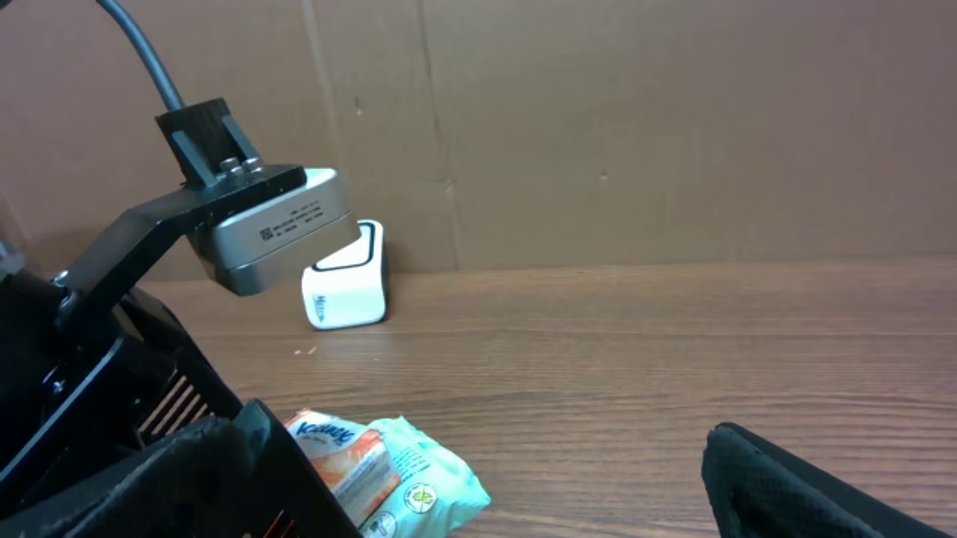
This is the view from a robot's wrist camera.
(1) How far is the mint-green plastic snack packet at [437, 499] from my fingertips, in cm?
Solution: roughly 11.1 centimeters
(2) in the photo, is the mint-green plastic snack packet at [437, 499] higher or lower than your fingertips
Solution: lower
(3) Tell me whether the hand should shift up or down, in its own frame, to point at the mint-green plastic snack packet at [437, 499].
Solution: down
